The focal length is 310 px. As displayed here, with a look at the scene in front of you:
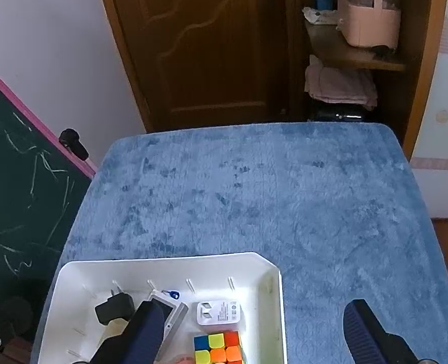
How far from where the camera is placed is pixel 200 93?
161.1cm

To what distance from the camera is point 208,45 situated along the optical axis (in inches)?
55.63

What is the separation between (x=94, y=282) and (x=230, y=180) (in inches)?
11.61

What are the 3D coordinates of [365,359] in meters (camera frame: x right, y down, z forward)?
(0.047, 0.059, 0.085)

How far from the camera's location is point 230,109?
1.663 m

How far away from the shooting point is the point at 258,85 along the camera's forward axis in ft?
5.044

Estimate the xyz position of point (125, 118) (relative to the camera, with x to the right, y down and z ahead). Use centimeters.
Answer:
(-51.5, -33.4, 155.4)

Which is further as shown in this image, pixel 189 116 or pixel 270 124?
pixel 189 116

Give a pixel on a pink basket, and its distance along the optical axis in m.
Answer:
[369, 23], 0.794 m

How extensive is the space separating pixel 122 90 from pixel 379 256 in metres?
1.467

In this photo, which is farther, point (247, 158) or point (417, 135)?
point (417, 135)

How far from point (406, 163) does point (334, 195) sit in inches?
6.95

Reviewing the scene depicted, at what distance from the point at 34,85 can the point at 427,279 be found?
47.09 inches

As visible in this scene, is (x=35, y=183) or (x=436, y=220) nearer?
(x=35, y=183)

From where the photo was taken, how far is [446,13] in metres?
0.583

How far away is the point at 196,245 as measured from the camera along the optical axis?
48.2cm

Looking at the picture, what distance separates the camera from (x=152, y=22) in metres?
1.340

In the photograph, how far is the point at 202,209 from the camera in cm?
53.2
